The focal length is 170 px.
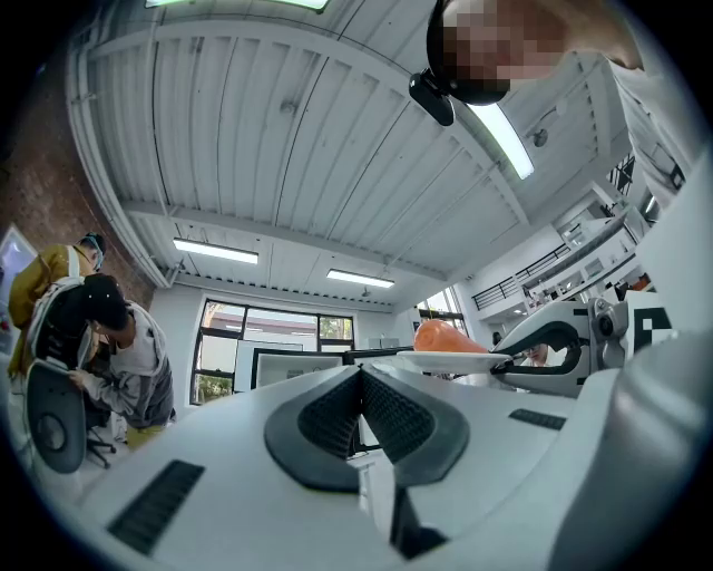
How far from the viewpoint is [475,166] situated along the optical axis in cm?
145.3

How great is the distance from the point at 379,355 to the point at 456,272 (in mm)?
3297

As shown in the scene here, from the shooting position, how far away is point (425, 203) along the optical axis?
1928 millimetres

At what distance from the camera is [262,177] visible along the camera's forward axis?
1433 mm

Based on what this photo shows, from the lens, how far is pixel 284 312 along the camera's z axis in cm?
381.9

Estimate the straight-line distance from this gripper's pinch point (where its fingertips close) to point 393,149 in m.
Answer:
1.868

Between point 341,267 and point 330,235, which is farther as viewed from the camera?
point 341,267

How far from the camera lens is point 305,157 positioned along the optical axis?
1.343 metres

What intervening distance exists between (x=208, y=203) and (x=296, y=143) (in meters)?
1.322

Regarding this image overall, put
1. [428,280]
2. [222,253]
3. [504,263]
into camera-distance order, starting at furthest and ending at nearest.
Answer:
[504,263] > [428,280] > [222,253]

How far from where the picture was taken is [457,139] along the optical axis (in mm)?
1175

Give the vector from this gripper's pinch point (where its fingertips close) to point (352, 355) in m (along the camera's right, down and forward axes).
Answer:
(-0.033, 0.271, 0.634)

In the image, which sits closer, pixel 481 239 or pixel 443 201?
pixel 443 201

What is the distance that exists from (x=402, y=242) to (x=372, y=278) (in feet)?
2.446

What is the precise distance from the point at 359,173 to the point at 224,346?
4.055 meters

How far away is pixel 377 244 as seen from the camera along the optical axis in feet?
8.395

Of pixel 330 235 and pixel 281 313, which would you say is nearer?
pixel 330 235

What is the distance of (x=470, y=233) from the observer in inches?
95.82

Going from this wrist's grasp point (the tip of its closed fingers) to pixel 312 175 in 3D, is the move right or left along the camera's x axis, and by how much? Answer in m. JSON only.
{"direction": "left", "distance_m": 0.473}

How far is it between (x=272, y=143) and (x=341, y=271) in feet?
5.862

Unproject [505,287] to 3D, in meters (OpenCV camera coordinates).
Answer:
(6.689, 0.093, 6.219)

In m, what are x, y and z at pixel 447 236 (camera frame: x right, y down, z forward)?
(1.448, -0.782, 2.490)

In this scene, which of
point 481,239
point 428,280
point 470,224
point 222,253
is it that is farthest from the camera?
point 428,280

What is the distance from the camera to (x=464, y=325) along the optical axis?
6.990 m

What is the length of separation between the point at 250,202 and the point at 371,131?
1.511 meters

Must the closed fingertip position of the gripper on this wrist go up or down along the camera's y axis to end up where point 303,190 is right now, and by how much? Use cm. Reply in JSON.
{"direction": "up", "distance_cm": 108.9}

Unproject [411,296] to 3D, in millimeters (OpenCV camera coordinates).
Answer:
(1405, 288, 4284)
